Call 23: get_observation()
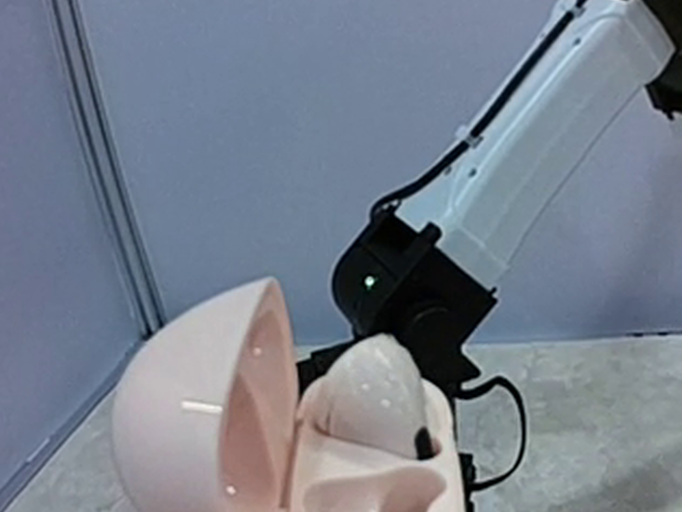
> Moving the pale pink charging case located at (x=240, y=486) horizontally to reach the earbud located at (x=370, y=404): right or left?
Right.
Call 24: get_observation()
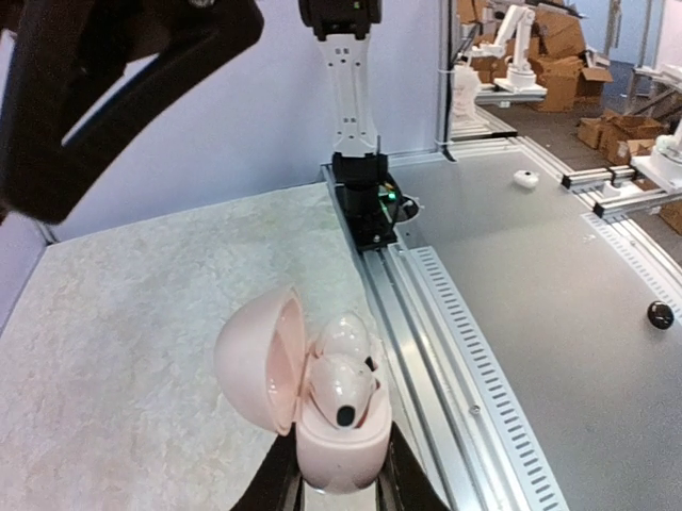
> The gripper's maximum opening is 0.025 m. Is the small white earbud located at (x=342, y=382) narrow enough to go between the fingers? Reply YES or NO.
YES.
